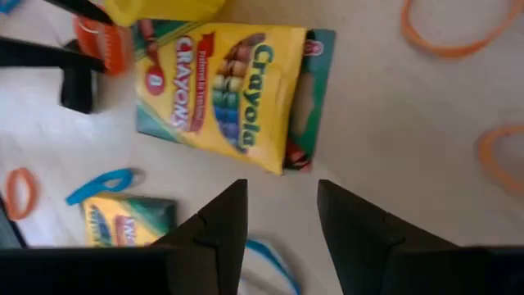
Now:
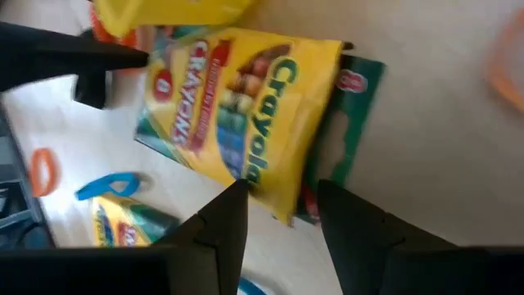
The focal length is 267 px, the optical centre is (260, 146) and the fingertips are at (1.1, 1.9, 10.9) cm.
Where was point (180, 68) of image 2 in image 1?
[169, 63]
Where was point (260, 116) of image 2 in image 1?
[249, 92]
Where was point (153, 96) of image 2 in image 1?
[147, 90]
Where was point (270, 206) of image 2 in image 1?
[263, 163]
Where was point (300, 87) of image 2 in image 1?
[278, 64]
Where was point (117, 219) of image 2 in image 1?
[114, 213]
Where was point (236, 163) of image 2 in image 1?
[233, 132]
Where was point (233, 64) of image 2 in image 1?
[219, 53]
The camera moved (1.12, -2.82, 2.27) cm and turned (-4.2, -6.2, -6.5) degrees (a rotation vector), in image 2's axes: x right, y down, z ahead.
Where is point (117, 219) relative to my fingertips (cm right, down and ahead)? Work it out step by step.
Match in image 1: (114, 213)
Lens distortion: small
Corrected for the turn = (114, 213) rotated by (4.2, 6.2, 6.5) degrees = (146, 175)
Parallax in y = 175 - 219 = -44 px
Pixels from centre = 175 - 146 = 29 px
Depth = (focal length * move down - pixels from centre * move ahead) / parallax = (267 * (-2.82) - 29 * 2.27) / (-44) = (-752.94 - 65.83) / (-44) = -818.77 / (-44) = 18.6 cm
Right of the camera = (x - centre x) * depth / focal length = (117 - 260) * 18.6 / 267 = -10.0 cm
Down from the camera = (y - centre y) * depth / focal length = (219 - 146) * 18.6 / 267 = 5.1 cm
From the fingertips = (right, down, depth) - fingertips = (-10.0, 5.1, 18.6) - (1.1, 1.9, 10.9) = (-11.1, 3.2, 7.7) cm
If I closed now, would that point be between the fingertips? no
